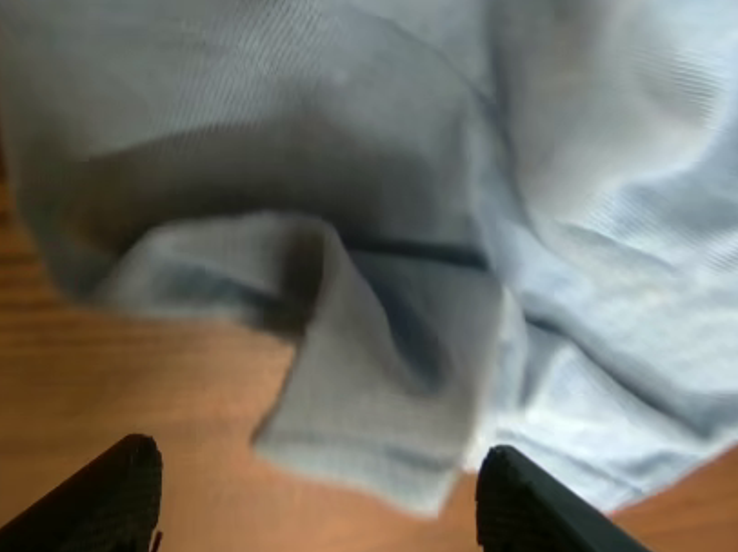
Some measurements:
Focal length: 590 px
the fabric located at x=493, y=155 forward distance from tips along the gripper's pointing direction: 2.8 cm
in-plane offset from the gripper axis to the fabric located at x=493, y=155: Right 3.0 cm, then up 4.3 cm
